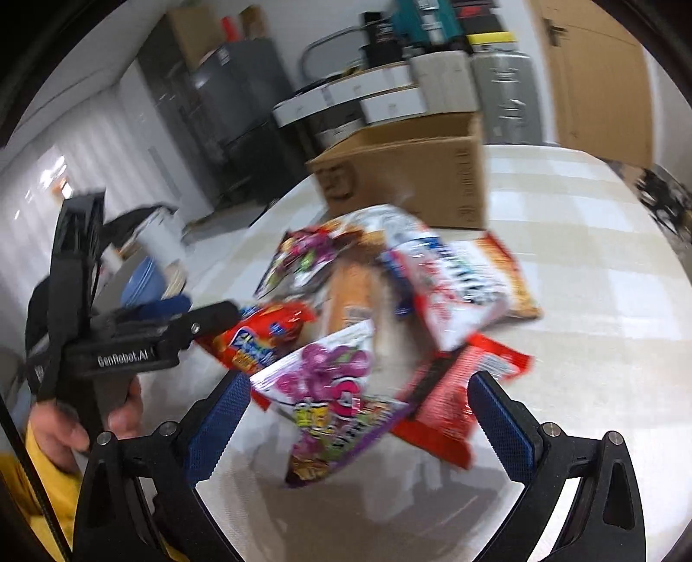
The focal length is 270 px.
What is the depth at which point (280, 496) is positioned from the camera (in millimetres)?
140

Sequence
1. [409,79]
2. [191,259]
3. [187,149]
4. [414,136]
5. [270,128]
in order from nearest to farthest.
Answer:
1. [414,136]
2. [191,259]
3. [409,79]
4. [270,128]
5. [187,149]

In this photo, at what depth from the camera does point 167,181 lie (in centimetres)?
222.7

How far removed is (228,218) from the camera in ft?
7.657

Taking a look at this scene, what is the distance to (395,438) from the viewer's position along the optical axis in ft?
0.494

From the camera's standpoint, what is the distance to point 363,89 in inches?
46.43

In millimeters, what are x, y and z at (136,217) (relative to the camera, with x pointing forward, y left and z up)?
(1172, 1384, 512)

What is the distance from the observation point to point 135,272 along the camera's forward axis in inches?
24.12

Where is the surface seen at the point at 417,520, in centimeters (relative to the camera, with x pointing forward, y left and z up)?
(10.9, -3.5, -12.7)

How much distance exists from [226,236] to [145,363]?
819 mm

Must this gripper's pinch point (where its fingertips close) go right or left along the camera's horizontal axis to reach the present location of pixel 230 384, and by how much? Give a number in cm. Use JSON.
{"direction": "left", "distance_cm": 5.0}

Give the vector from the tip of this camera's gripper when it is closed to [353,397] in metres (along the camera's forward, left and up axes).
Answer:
(0.007, 0.003, -0.017)

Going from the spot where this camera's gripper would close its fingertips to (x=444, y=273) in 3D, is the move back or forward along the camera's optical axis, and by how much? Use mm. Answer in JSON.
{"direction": "forward", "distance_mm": 30}

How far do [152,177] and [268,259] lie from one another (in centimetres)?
310.4

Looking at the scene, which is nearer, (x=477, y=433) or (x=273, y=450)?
(x=477, y=433)

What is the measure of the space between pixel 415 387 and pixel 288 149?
6.471 feet

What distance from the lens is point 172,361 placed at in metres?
0.110

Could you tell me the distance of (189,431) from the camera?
63mm

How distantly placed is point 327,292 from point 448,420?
0.471 ft

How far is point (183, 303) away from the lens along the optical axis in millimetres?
229

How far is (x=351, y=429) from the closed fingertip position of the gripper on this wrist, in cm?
3.2

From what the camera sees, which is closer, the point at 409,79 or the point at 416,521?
the point at 416,521

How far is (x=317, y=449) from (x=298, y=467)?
19 mm

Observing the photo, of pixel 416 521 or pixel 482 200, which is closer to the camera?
pixel 416 521

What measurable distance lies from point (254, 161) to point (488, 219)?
2.032m

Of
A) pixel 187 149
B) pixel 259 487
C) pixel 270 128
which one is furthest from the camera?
pixel 187 149

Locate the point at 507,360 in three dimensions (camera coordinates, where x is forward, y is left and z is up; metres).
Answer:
(0.138, -0.091, -0.037)
